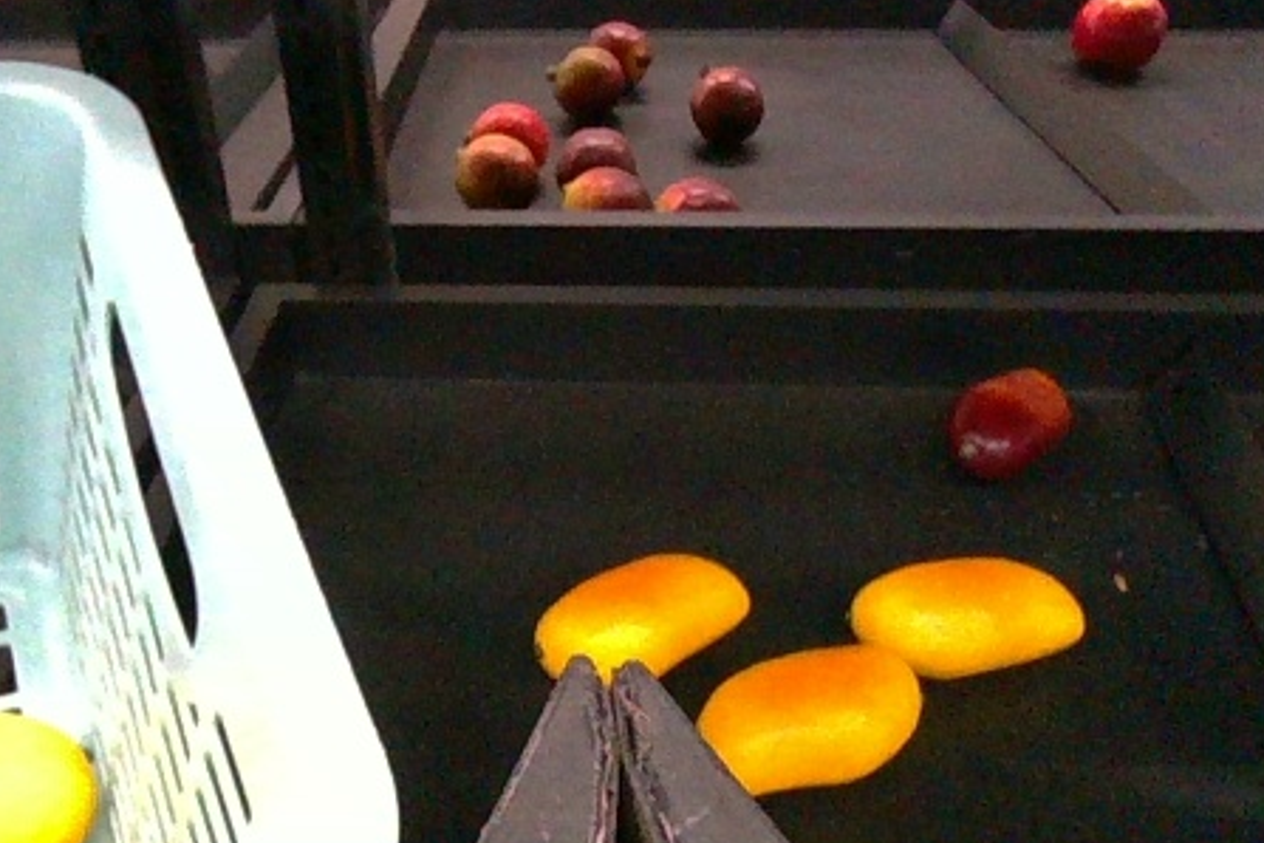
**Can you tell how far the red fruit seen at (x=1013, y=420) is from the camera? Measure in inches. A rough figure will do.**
About 29 inches.

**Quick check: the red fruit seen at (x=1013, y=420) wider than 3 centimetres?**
yes

